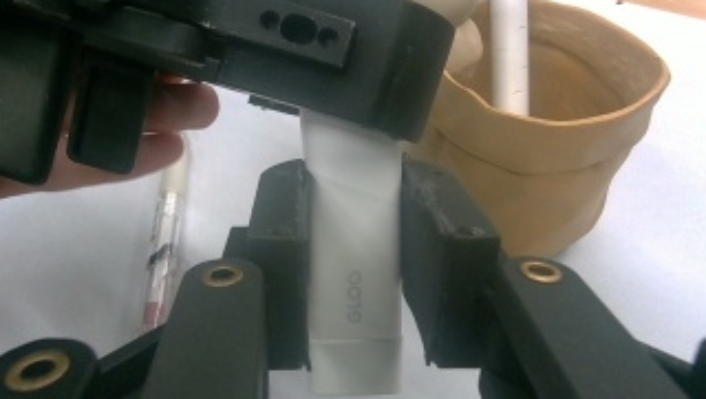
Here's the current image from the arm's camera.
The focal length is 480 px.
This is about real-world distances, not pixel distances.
A straight line from pixel <400, 23> to pixel <660, 338> would be 0.158 m long.
From the viewpoint of this photo, pixel <365, 192> is 0.089 m away.
Pixel <345, 362> has a depth from the camera of 0.082 m.
In terms of distance to the camera, between pixel <400, 23> and pixel <519, 223> the larger belongs to pixel <519, 223>.
The distance from the camera to pixel <215, 128> comes out to 0.255 m.
Relative to the camera, pixel <660, 338> sits at a depth of 0.172 m.
The distance of pixel <605, 173> from pixel <215, 128> is about 0.186 m.
